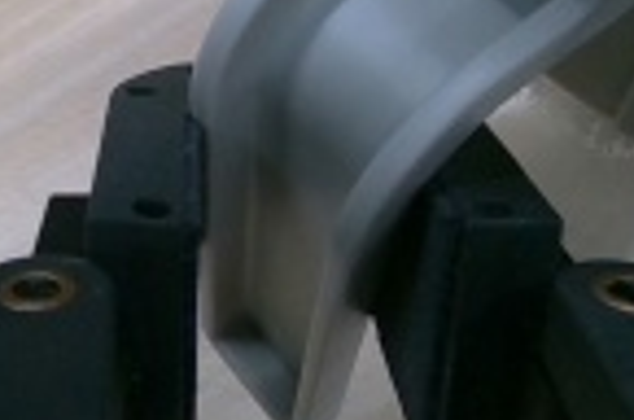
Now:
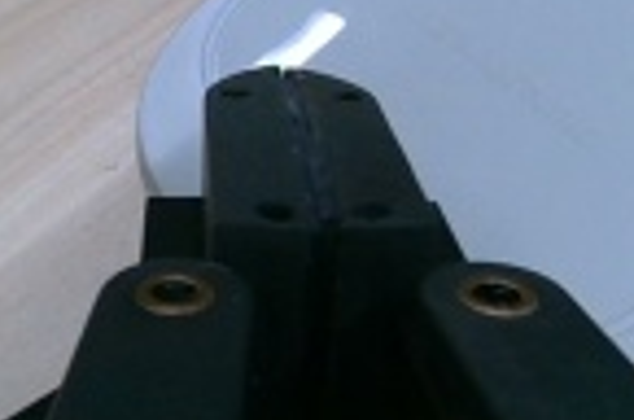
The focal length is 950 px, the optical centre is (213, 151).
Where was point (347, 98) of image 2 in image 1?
moved
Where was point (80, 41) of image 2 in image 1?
out of view
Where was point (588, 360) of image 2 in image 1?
on the gripper
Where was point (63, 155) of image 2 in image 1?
out of view
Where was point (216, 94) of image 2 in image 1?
on the gripper
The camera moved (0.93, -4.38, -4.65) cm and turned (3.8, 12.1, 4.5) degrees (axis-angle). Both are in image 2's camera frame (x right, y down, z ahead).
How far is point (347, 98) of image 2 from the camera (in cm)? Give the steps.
Match in image 1: it moved, so can't triangulate
Estimated depth ≈ 10.7 cm
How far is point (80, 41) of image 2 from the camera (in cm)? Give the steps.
Match in image 1: out of view, so can't triangulate
Estimated depth ≈ 27.3 cm
